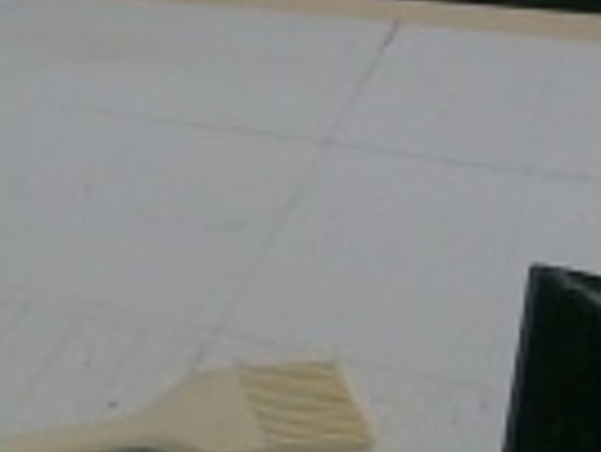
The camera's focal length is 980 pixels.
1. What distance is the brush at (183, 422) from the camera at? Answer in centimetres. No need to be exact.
25
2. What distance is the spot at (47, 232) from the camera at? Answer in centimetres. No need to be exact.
33
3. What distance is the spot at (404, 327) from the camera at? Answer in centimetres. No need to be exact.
29
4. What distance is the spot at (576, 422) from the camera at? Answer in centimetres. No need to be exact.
10
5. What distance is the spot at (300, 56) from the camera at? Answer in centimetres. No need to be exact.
46
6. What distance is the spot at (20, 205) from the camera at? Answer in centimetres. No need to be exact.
34
